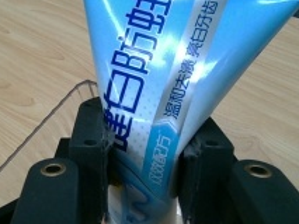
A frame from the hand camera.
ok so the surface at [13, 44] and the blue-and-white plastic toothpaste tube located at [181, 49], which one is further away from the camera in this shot surface at [13, 44]
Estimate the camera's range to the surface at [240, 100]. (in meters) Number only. 0.282
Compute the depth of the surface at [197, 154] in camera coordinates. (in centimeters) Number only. 7.9
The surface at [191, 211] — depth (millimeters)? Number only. 83
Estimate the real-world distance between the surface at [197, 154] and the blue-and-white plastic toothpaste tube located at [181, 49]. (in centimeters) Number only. 2.7
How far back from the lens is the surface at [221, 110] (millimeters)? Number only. 277
